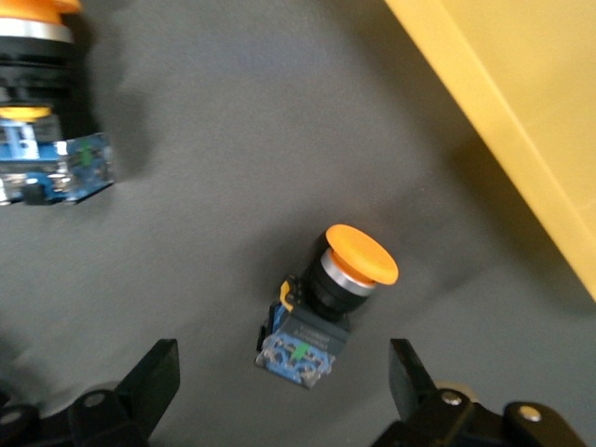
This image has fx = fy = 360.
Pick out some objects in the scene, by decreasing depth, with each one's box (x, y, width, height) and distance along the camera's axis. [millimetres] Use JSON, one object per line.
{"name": "orange push button switch", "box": [326, 224, 73, 61], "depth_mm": 164}
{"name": "yellow plastic bin", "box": [386, 0, 210, 301], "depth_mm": 161}

